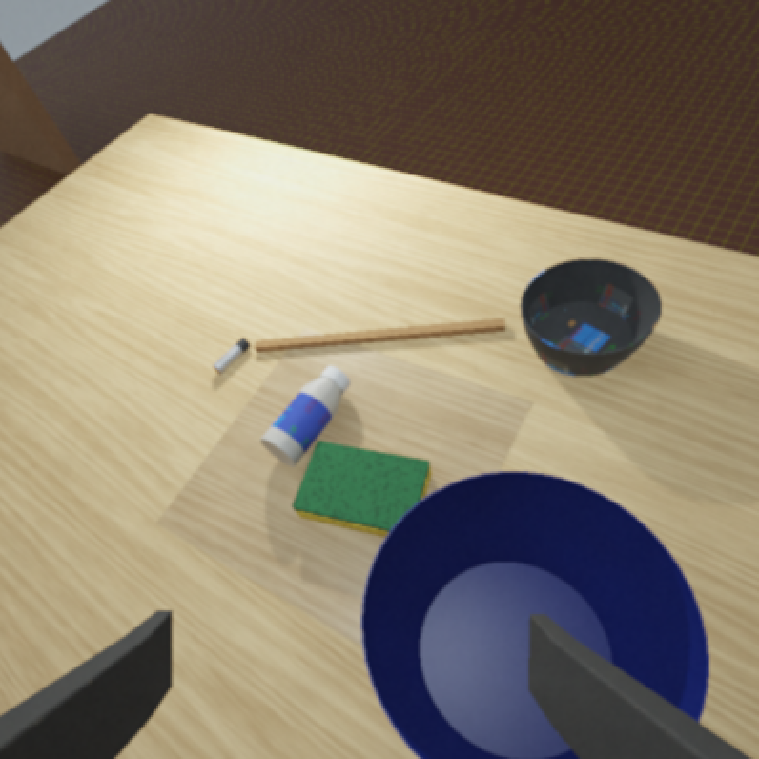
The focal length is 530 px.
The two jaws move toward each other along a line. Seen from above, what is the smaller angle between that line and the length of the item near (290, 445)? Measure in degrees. Roughly 56°
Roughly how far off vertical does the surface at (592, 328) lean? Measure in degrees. Roughly 90°
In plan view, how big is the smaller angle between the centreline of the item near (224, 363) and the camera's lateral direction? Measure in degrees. Roughly 51°
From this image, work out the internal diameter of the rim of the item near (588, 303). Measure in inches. Roughly 4.7 in
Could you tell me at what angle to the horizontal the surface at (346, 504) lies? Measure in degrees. Roughly 0°
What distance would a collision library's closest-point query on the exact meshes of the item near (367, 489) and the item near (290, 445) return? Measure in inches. Roughly 0.3 in
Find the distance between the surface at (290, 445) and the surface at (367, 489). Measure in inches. Roughly 3.4 in
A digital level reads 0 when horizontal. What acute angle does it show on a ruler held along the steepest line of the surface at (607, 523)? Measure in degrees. Roughly 84°
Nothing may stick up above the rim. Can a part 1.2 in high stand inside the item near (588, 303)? Yes
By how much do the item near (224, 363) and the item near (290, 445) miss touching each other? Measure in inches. Roughly 4.6 in
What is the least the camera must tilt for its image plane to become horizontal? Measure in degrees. Roughly 39°
